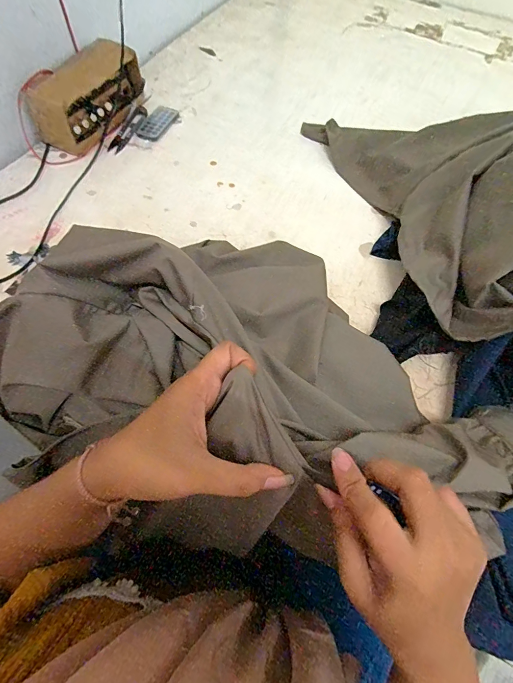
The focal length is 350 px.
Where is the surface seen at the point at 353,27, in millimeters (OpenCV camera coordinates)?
(207, -671, 752)

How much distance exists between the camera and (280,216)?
510 mm

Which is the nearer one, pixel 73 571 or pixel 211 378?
pixel 211 378

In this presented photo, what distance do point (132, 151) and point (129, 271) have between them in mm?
342

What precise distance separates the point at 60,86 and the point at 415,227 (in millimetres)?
527

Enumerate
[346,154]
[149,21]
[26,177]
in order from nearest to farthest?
1. [26,177]
2. [346,154]
3. [149,21]

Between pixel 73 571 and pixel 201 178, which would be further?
pixel 201 178

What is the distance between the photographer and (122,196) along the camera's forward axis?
511 millimetres

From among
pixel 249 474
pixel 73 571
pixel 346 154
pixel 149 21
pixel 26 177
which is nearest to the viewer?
pixel 249 474

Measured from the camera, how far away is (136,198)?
0.51 metres

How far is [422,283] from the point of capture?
0.40m

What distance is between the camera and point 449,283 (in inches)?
15.58

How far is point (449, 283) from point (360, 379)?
152 millimetres

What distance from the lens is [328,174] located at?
55.5cm

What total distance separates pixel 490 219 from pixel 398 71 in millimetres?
507

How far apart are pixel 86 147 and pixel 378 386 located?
1.793 ft

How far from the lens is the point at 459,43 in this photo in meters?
0.75

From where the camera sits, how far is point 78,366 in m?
0.33

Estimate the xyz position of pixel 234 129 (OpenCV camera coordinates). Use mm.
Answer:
(-37, -358, 594)

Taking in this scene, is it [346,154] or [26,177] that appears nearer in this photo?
[26,177]

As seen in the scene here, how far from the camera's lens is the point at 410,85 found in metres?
0.68

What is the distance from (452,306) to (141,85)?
1.927 feet

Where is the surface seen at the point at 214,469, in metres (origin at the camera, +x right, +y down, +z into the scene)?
(-0.025, 0.077, 0.212)
